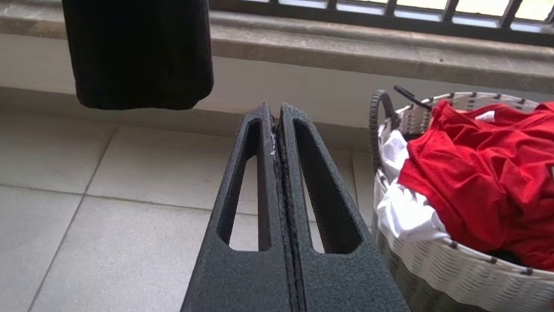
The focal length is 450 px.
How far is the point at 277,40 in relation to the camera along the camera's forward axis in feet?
3.07

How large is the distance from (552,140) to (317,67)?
1.551ft

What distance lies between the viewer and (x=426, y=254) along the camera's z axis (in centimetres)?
57.9

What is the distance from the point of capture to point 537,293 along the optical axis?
0.54m

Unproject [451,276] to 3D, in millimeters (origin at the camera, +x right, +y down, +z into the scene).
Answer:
(215, 150, 586)

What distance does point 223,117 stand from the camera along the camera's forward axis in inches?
41.72

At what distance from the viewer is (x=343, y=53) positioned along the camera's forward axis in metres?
0.93

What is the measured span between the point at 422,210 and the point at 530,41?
665 millimetres

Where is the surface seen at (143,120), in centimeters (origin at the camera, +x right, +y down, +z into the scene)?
(-32.8, -8.7, 106.5)

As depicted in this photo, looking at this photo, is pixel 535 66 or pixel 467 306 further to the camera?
pixel 535 66

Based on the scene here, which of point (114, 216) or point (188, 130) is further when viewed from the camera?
point (188, 130)

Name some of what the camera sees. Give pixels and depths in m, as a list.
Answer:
- basket [469, 277]: 0.567 m

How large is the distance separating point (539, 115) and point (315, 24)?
48.6cm

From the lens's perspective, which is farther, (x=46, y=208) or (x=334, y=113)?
(x=334, y=113)

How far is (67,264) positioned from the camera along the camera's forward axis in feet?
2.59

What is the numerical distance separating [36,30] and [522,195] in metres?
0.93

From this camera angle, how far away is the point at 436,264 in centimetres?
58.3

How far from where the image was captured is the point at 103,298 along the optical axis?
75.9 centimetres
